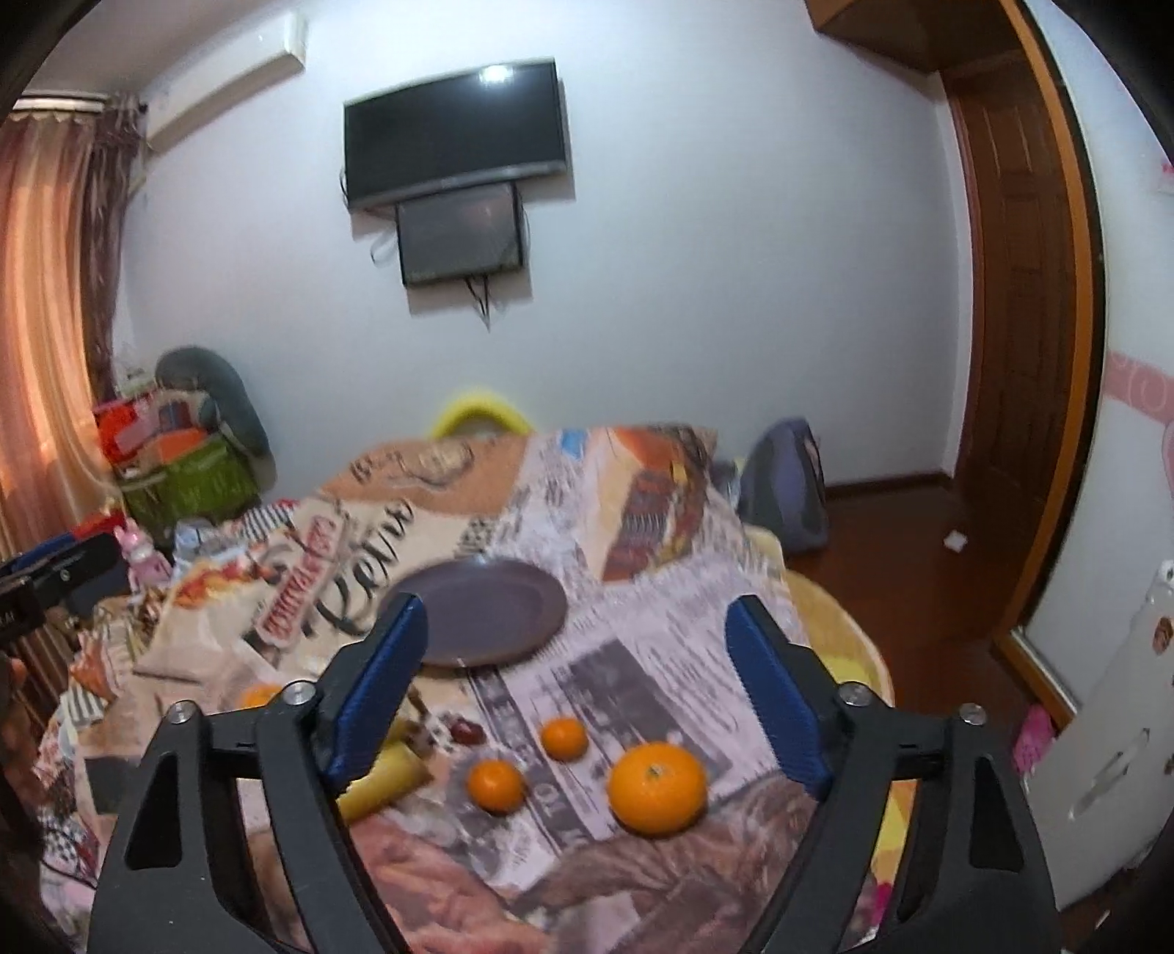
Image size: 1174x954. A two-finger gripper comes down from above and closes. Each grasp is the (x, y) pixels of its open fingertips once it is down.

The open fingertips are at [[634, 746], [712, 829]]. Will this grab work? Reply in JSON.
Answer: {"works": true}

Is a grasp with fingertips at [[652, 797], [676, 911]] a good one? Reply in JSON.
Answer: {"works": false, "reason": "finger_hits_object"}

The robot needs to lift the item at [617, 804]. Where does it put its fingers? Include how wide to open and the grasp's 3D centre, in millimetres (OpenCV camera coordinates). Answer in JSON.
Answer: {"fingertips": [[591, 788], [720, 801]], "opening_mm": 86, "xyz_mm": [53, 203, 243]}

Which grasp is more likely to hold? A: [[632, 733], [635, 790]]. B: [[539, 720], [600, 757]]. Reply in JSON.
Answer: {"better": "B", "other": "misses"}

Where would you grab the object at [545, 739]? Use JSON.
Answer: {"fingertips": [[547, 773], [575, 713]]}

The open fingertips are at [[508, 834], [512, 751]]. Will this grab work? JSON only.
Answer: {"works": true}

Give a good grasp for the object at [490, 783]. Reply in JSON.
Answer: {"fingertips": [[459, 805], [537, 776]]}

